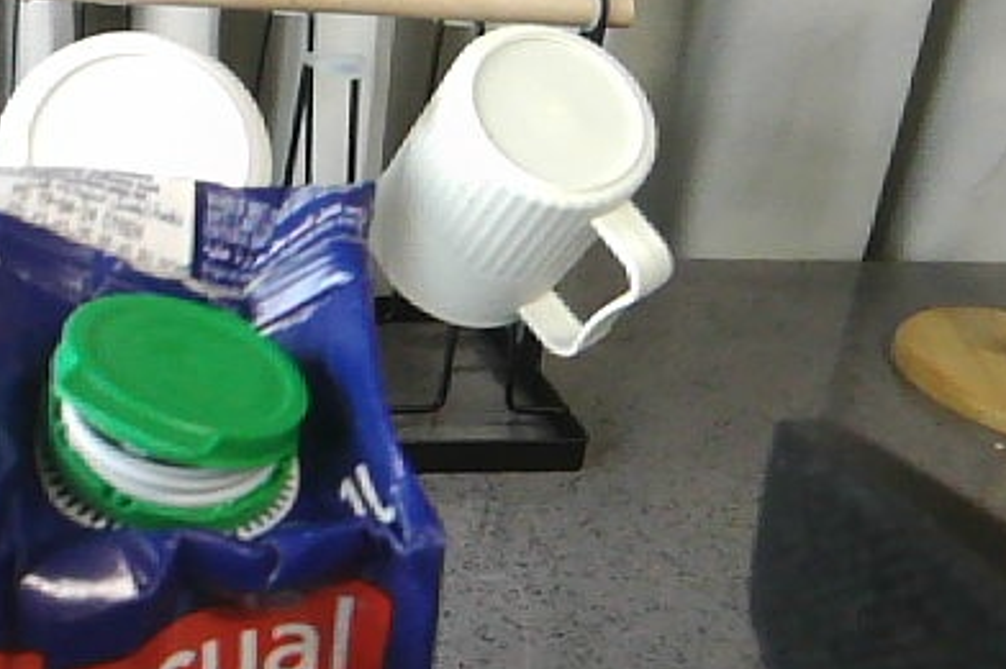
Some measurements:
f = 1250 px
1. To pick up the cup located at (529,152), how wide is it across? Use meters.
0.099 m.
